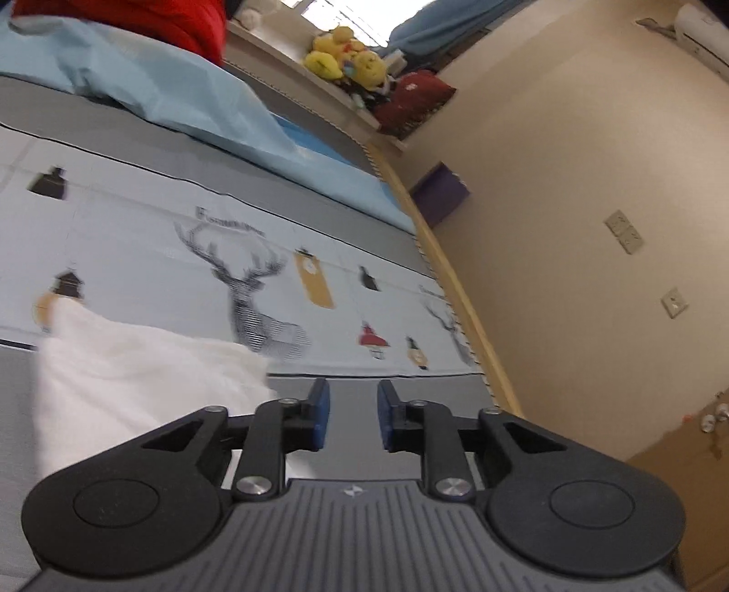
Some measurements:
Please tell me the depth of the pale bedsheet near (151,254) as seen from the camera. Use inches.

I'd say 13.9 inches.

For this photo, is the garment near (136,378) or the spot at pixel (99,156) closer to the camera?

The garment near (136,378) is nearer.

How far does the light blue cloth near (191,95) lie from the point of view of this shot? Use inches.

19.9 inches, roughly.

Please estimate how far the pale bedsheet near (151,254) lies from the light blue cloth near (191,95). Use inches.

It comes to 15.0 inches.

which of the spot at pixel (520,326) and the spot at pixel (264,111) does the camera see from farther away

The spot at pixel (520,326) is more distant.

